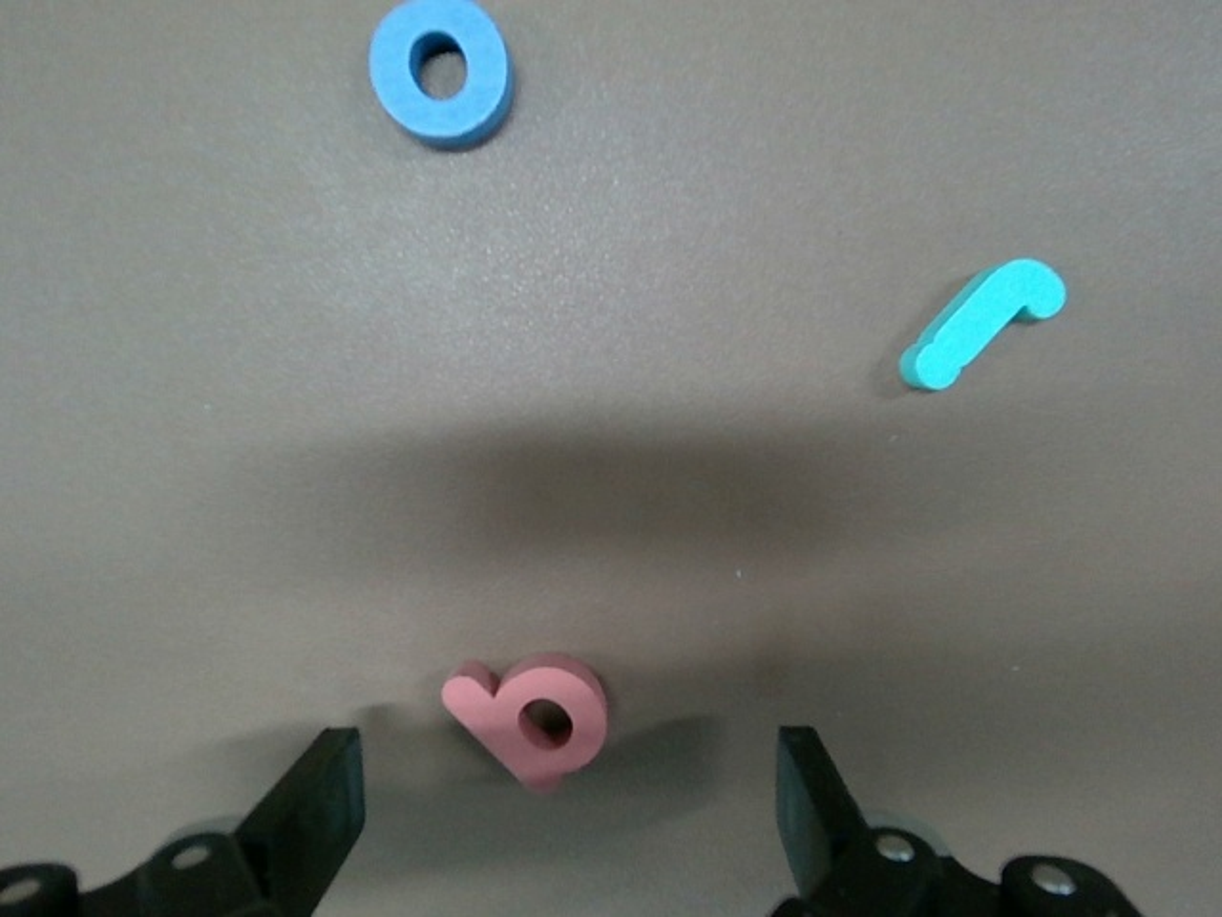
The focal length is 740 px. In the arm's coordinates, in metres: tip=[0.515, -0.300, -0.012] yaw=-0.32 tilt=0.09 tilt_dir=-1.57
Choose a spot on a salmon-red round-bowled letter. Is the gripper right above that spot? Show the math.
Salmon-red round-bowled letter: at (529, 719)
Where the gripper would land: (570, 746)
Offset right in the image ≈ -0.008 m
Offset up in the image ≈ 0.009 m
Image right, in the arm's axes = (cos(yaw), sin(yaw)) = (cos(-0.32), sin(-0.32)) = (0.949, -0.315)
Image up, in the arm's axes = (-sin(yaw), cos(yaw)) = (0.315, 0.949)
Move = offset right × image right + offset up × image up = -0.008 × (0.949, -0.315) + 0.009 × (0.315, 0.949) = (-0.005, 0.011) m
Target = tip + move = (0.515, -0.300) + (-0.005, 0.011) = (0.510, -0.289) m
Distance to move = √((-0.005)² + 0.011²) = 0.012 m
Lined up (within 0.02 m)? 0.012 < 0.02, so yes
